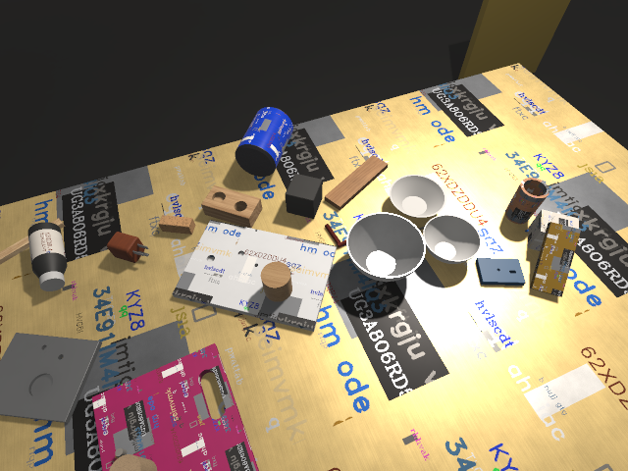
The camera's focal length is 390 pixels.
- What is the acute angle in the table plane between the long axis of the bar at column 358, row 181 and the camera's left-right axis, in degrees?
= 48
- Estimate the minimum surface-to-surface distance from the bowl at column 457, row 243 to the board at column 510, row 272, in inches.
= 0.7
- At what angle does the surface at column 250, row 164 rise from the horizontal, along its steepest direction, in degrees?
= 90
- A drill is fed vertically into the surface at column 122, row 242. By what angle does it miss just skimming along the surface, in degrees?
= 88
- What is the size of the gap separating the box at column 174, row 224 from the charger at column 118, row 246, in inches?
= 1.5
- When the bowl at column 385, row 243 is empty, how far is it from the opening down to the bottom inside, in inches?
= 2.1
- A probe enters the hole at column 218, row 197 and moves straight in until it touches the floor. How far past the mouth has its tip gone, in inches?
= 0.4
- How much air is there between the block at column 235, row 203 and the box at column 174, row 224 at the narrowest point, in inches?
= 1.0
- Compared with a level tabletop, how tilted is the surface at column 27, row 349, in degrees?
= 0
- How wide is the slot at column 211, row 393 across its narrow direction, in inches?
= 0.8
